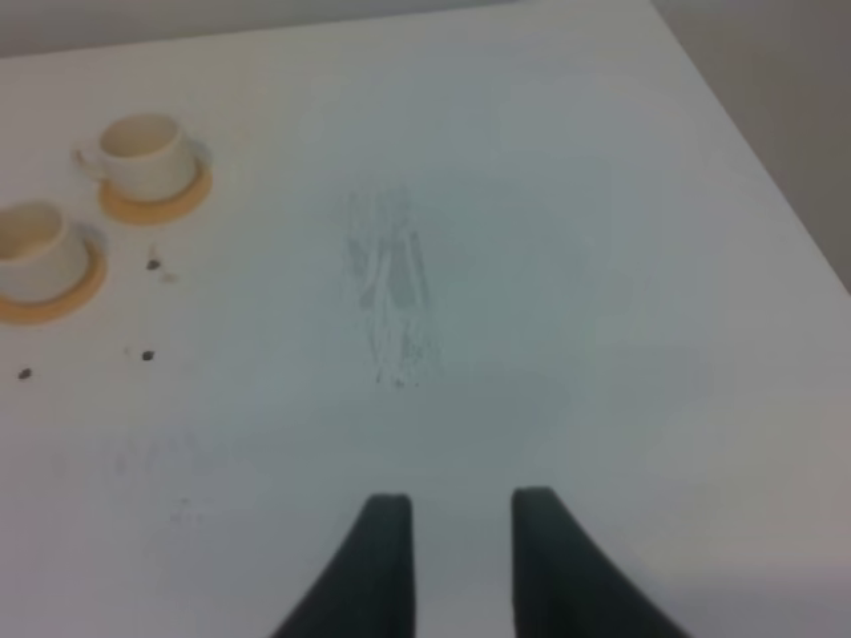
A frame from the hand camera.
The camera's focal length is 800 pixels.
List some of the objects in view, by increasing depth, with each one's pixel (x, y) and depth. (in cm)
1. white cup: [43, 257]; 44.4 cm
2. round wooden coaster: [97, 278]; 48.4 cm
3. white cup: [145, 157]; 49.4 cm
4. round wooden coaster: [115, 206]; 52.6 cm

